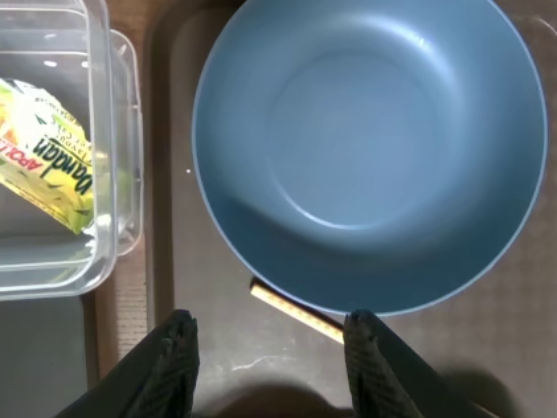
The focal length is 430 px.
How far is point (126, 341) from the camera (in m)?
0.275
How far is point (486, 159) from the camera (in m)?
0.271
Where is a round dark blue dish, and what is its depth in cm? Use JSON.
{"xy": [368, 127], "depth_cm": 28.3}
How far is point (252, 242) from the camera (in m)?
0.246
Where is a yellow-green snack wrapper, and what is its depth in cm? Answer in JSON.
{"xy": [1, 125], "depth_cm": 24.6}
